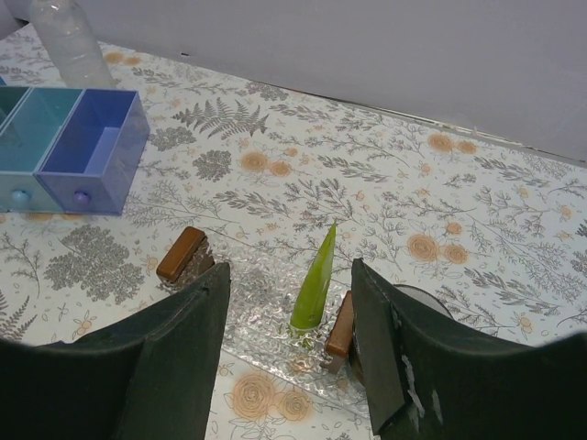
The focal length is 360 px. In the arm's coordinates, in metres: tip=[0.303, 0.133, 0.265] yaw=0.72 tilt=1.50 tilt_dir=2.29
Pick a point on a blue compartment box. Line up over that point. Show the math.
Blue compartment box: at (71, 144)
Where the gripper would land: (288, 394)
Error right in the picture ≈ -0.289 m
Error up in the picture ≈ 0.287 m
Picture right, in the arm's axes = (cos(yaw), sin(yaw)) = (cos(0.72), sin(0.72)) = (0.752, 0.659)
Picture up, in the arm's axes = (-sin(yaw), cos(yaw)) = (-0.659, 0.752)
Move = error right · picture right + error up · picture up = -0.289 · (0.752, 0.659) + 0.287 · (-0.659, 0.752) = (-0.406, 0.025) m
New position = tip + move = (0.303, 0.133) + (-0.406, 0.025) = (-0.103, 0.158) m
Length of the move = √((-0.406)² + 0.025²) = 0.407 m
Lined up already (within 0.02 m)? 0.407 ≥ 0.02, so no
